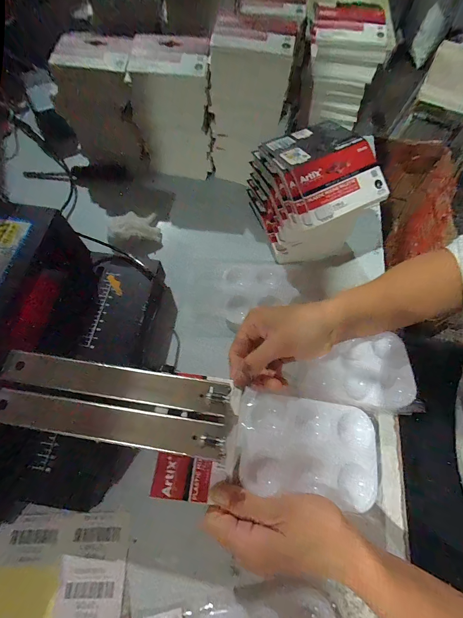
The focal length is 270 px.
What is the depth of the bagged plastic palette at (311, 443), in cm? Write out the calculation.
Endpoints: (226, 440), (378, 466)
Real size: about 13.7 cm
Apparent size = sqrt((378 - 226)^2 + (466 - 440)^2) = 154 px
Distance = focal length * real size / apparent size = 270 * 13.7 / 154 = 24.0 cm
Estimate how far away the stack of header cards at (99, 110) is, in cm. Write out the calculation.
Endpoints: (86, 32), (108, 162)
Real size: about 19.7 cm
Apparent size = sqrt((108 - 86)^2 + (162 - 32)^2) = 132 px
Distance = focal length * real size / apparent size = 270 * 19.7 / 132 = 40.3 cm
